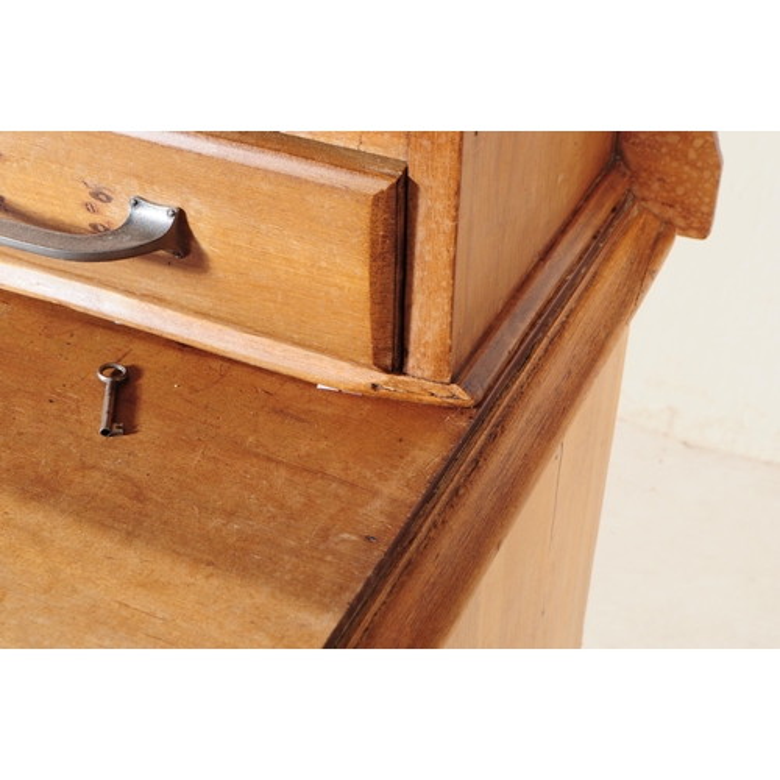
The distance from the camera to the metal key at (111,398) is 88.5 centimetres.
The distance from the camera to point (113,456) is 85.6 centimetres.
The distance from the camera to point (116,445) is 86.3 centimetres.
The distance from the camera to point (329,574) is 79.7 centimetres.
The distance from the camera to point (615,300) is 99.7 centimetres.
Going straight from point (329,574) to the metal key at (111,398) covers 16.8 centimetres.
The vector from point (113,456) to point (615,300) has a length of 31.9 centimetres.
